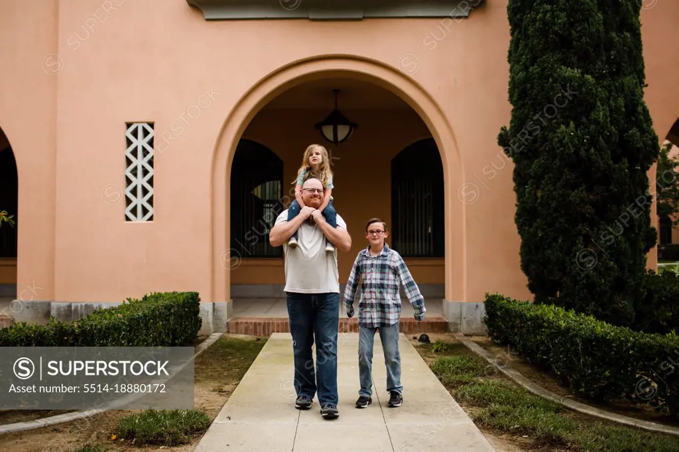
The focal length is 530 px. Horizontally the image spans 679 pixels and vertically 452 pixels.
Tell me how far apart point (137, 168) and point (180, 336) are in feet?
9.32

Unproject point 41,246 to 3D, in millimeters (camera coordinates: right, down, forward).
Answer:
(-4604, 312, 8141)

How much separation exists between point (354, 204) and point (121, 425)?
24.6 ft

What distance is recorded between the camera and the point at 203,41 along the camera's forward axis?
7906mm

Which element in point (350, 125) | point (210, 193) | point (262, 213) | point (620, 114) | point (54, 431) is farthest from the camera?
point (262, 213)

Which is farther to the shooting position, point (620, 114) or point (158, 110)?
point (158, 110)

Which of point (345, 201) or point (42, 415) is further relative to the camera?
point (345, 201)

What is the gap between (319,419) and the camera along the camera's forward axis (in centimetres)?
406

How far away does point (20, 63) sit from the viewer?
8234mm

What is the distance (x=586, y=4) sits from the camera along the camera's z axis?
245 inches

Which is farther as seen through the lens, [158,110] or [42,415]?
[158,110]

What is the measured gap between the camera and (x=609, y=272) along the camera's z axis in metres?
6.05

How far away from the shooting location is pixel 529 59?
261 inches

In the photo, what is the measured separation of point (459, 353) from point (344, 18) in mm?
5097

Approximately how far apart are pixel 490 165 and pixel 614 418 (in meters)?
4.42

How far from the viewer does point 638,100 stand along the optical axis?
6.28m

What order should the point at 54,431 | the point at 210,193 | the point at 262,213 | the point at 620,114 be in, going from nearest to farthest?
the point at 54,431 → the point at 620,114 → the point at 210,193 → the point at 262,213

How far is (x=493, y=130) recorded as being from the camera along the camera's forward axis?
7.86m

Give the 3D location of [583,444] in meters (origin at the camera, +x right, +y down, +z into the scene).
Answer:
(1.67, 1.50, 3.61)

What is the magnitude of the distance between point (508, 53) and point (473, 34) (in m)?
0.93

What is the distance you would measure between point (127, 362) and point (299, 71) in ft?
16.1

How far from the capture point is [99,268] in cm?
782

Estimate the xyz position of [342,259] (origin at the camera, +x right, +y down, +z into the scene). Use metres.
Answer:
(0.06, 0.69, 10.78)
